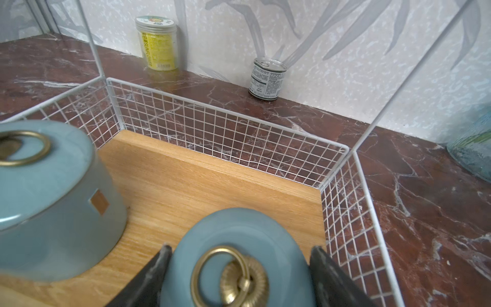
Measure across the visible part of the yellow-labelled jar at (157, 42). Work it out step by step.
Real size ~ 8.0 cm
Endpoints: (140, 44), (177, 41)
Size in the image = sqrt((177 - 140)**2 + (44 - 41)**2) = 37 px
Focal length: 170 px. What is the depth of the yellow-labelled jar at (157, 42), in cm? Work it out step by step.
Depth = focal length * real size / size in the image = 170 * 8.0 / 37 = 36.8 cm
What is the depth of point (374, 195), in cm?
26.0
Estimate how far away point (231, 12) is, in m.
0.373
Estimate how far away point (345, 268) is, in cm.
18.5
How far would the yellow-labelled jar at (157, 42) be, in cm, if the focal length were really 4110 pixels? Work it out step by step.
Depth = focal length * real size / size in the image = 4110 * 8.0 / 37 = 888.6 cm
